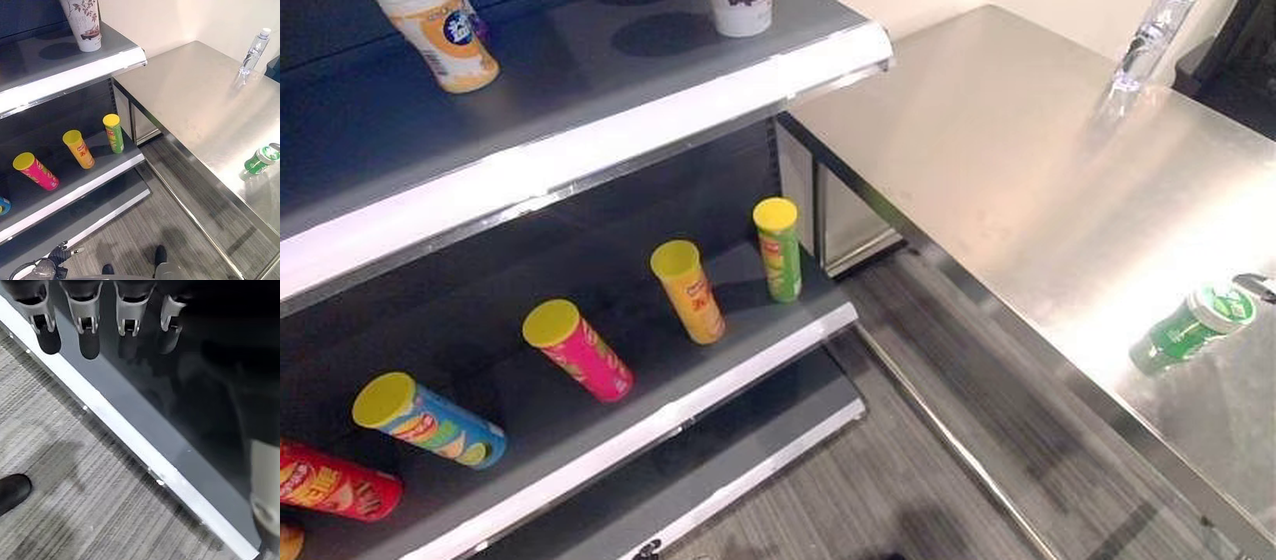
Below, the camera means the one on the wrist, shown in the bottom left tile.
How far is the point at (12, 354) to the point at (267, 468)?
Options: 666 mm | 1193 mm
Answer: 666 mm
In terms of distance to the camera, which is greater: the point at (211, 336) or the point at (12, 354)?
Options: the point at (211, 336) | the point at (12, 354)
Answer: the point at (12, 354)
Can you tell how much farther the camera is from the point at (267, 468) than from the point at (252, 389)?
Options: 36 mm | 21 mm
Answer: 21 mm
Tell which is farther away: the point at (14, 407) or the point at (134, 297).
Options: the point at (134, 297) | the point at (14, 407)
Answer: the point at (14, 407)
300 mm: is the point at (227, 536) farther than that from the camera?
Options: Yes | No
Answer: Yes
